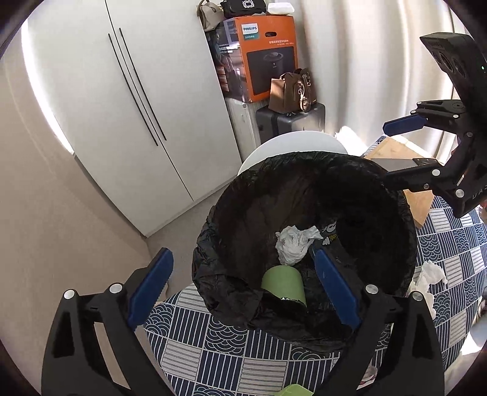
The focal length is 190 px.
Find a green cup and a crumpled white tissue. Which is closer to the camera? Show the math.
Green cup: at (283, 285), depth ≈ 24.0 cm
Crumpled white tissue: at (294, 244), depth ≈ 27.8 cm
Depths: 24.0 < 27.8
Answer: green cup
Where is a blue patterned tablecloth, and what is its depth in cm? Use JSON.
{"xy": [195, 350], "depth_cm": 24.6}
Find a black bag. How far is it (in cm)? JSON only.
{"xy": [213, 253], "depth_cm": 16.4}
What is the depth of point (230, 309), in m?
0.132
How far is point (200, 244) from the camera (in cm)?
17.5
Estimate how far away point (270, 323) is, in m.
0.124
